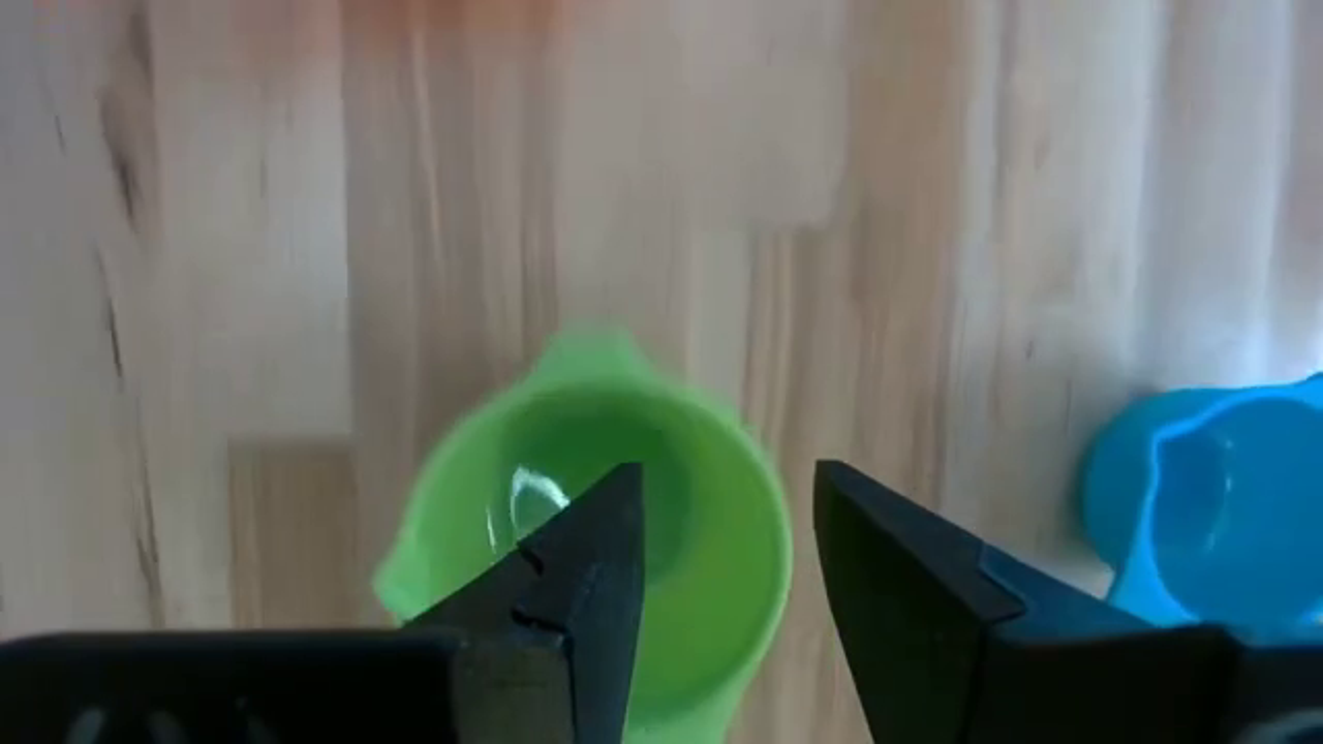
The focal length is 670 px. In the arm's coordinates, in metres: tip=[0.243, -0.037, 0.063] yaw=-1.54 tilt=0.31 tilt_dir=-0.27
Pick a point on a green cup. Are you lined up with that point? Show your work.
Green cup: at (699, 523)
Spot straight below the gripper: (709, 452)
Gap right in the image ≈ 0.000 m
Gap up in the image ≈ -0.023 m
Image right, in the arm's axes = (cos(yaw), sin(yaw)) = (cos(-1.54), sin(-1.54)) = (0.031, -1.000)
Image up, in the arm's axes = (-sin(yaw), cos(yaw)) = (1.000, 0.031)
Move = gap right × image right + gap up × image up = 0.000 × (0.031, -1.000) + (-0.023) × (1.000, 0.031) = (-0.023, -0.001) m
Target = tip + move = (0.243, -0.037) + (-0.023, -0.001) = (0.220, -0.038) m
Distance to move = √((-0.023)² + (-0.001)²) = 0.023 m
Lined up (within 0.02 m)? 0.023 ≥ 0.02, so no
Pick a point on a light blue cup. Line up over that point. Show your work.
Light blue cup: at (1202, 486)
Spot straight below the gripper: (709, 452)
Gap right in the image ≈ 0.146 m
Gap up in the image ≈ -0.019 m
Image right, in the arm's axes = (cos(yaw), sin(yaw)) = (cos(-1.54), sin(-1.54)) = (0.031, -1.000)
Image up, in the arm's axes = (-sin(yaw), cos(yaw)) = (1.000, 0.031)
Move = gap right × image right + gap up × image up = 0.146 × (0.031, -1.000) + (-0.019) × (1.000, 0.031) = (-0.014, -0.147) m
Target = tip + move = (0.243, -0.037) + (-0.014, -0.147) = (0.229, -0.184) m
Distance to move = √((-0.014)² + (-0.147)²) = 0.148 m
Already lined up (within 0.02 m)? 0.148 ≥ 0.02, so no
